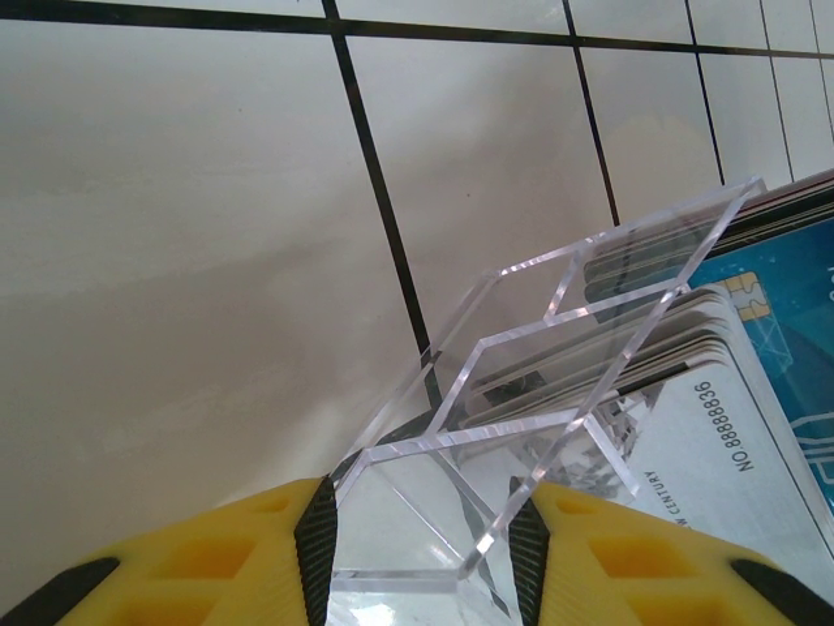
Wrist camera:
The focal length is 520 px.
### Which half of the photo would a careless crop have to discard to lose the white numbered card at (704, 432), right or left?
right

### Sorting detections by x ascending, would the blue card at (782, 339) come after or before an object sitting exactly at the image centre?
after

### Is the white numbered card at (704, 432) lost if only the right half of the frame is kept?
no

